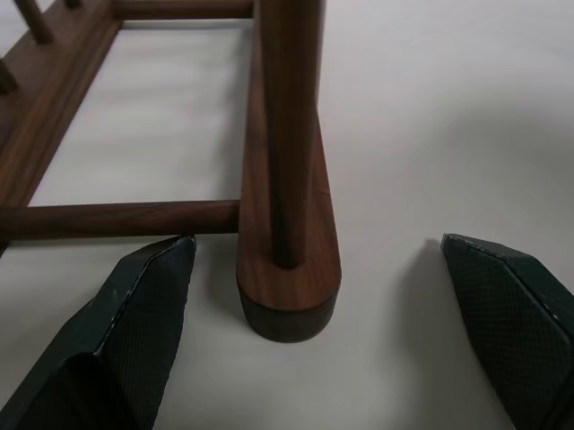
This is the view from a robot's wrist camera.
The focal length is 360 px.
Along the viewing direction, how far away is the spot at pixel (365, 399) in mm? Format: JSON
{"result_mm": 82}

Can you see a rack? Format: JSON
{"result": true}

What distance separates the spot at pixel (247, 228) from the camera in mm? Format: JSON
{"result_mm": 86}

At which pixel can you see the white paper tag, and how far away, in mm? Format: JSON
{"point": null, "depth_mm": null}

